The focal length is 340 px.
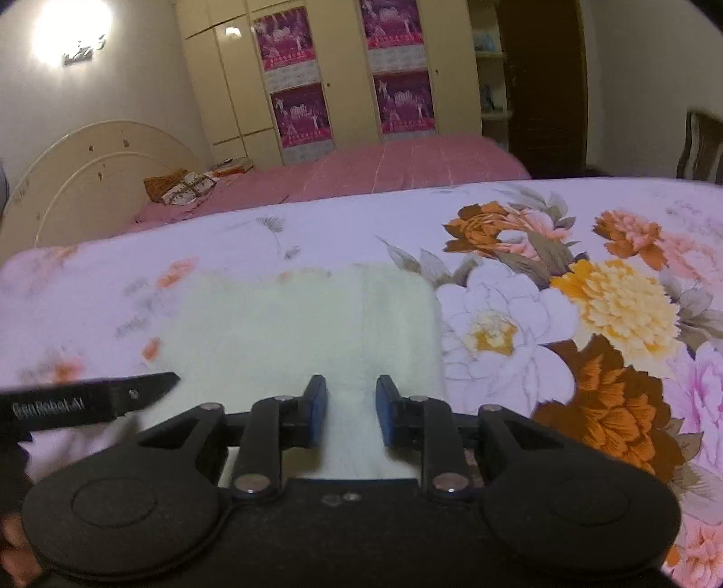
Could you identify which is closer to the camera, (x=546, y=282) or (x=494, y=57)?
(x=546, y=282)

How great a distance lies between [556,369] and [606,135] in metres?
3.293

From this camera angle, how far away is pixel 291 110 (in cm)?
215.1

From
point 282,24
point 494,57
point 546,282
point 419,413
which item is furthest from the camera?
point 494,57

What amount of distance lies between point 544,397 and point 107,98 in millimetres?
2228

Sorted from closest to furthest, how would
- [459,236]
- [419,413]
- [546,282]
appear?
[419,413] < [546,282] < [459,236]

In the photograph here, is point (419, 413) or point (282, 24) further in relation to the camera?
point (282, 24)

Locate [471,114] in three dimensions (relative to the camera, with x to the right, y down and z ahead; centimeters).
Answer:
(84.5, -141.2, 205.6)

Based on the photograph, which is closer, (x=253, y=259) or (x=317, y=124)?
(x=253, y=259)

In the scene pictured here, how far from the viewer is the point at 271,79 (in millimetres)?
1993

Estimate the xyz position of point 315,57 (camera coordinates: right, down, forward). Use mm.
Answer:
(-285, -1768, 1875)

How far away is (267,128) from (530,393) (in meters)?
2.640

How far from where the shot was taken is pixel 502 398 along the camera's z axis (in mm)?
170

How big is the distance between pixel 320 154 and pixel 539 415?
256.1cm

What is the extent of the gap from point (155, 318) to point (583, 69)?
11.334 ft

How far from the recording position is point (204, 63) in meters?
1.876

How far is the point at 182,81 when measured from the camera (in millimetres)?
1860

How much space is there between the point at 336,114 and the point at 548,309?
2.420 meters

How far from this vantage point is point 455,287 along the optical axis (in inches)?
9.91

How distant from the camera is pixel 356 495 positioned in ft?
0.179

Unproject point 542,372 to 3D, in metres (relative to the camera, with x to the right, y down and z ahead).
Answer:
(0.111, 0.038, 0.174)

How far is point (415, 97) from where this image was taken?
6.643 ft

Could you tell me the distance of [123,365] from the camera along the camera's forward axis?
25.0 centimetres
